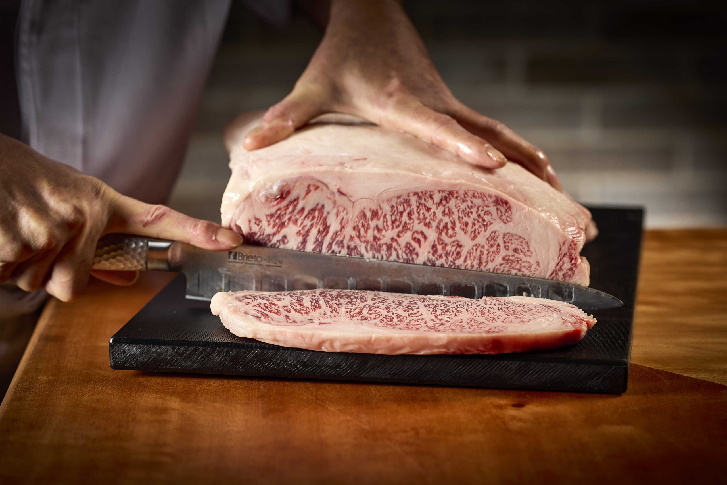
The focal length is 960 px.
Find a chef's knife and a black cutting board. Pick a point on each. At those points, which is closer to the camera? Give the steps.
Chef's knife: at (322, 274), depth ≈ 55.9 cm
Black cutting board: at (545, 372), depth ≈ 48.0 cm
Depths: 48.0 < 55.9
Answer: black cutting board
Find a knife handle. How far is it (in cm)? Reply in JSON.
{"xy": [131, 254], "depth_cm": 55.6}
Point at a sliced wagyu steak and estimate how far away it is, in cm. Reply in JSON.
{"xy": [400, 321], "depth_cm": 49.9}
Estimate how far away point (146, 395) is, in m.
0.485
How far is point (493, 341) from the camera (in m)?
0.480
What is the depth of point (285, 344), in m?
0.490
